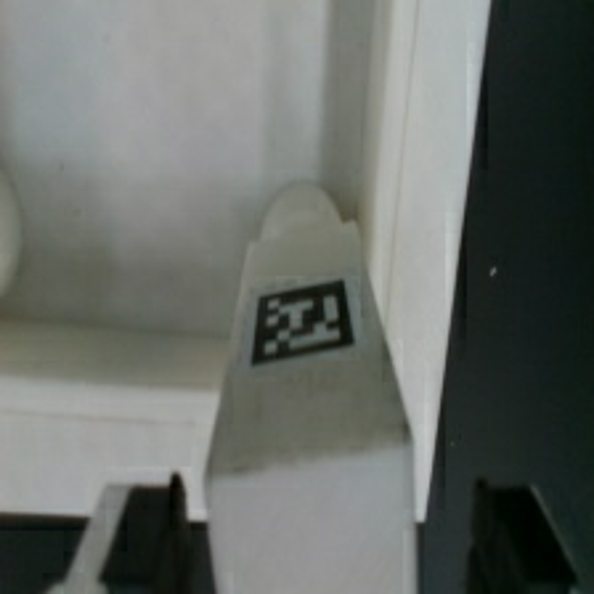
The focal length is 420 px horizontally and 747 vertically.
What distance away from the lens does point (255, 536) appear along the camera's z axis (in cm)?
6.5

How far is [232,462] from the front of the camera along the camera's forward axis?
64 mm

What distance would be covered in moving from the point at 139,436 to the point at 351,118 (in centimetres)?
9.1

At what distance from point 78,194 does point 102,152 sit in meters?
0.012

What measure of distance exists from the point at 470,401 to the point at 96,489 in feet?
0.458

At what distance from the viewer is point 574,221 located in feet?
0.526

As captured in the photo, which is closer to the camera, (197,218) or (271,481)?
(271,481)

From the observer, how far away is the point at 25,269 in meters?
0.145

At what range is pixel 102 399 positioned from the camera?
130 mm

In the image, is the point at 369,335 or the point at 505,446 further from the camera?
the point at 505,446

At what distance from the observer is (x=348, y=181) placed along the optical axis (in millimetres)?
147

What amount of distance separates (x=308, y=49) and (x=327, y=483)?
0.097 metres

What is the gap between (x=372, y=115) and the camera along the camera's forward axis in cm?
13.1

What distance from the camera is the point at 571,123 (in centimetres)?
15.3

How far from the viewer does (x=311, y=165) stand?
0.478 ft

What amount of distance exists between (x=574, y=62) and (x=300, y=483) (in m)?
0.143

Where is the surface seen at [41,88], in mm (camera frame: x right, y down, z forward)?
(-84, -37, 135)

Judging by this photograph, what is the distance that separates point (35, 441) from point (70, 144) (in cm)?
5.4

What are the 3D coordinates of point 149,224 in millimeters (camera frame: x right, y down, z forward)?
(-53, -13, 146)

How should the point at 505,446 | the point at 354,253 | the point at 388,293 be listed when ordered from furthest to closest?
1. the point at 505,446
2. the point at 388,293
3. the point at 354,253

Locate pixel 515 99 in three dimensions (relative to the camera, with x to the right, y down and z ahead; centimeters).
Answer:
(7.6, -3.9, 15.0)

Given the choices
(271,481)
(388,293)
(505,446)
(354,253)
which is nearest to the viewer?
(271,481)
